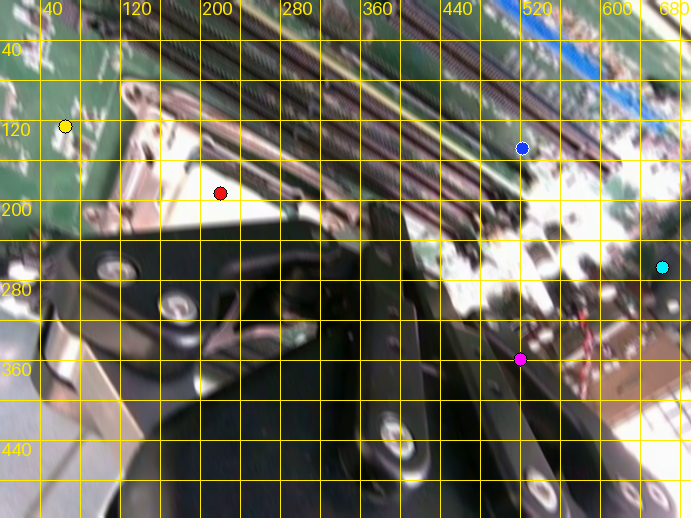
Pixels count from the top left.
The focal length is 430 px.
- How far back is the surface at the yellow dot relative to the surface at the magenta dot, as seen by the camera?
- 4.7cm
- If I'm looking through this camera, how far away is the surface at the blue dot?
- 14.5cm
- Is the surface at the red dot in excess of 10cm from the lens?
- yes
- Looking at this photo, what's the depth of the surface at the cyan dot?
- 16.5cm
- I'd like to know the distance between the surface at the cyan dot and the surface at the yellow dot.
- 23.1cm
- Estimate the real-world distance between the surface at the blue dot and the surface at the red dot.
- 10.6cm
